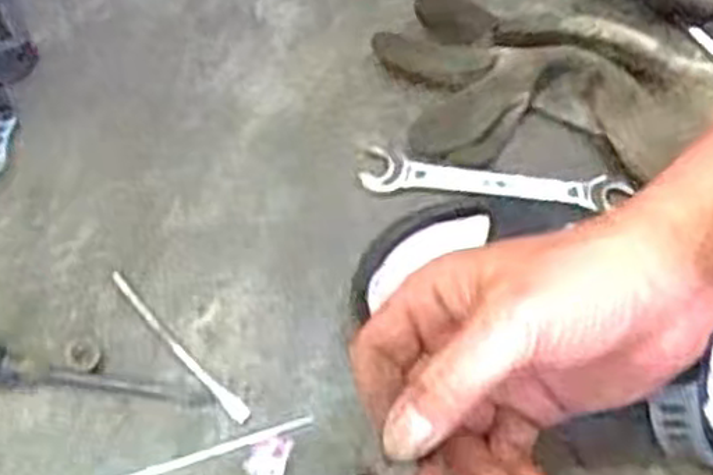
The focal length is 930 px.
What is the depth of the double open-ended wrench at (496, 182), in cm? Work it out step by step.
Edge pixels: (364, 156), (634, 191)
Actual size parallel to the image plane ≈ 15.4 cm
Size in pixels = √((634 − 364)² + (191 − 156)²) = 272 px
Distance from the camera = focal length × actual size / size in pixels = 930 × 15.4 / 272 = 52.7 cm
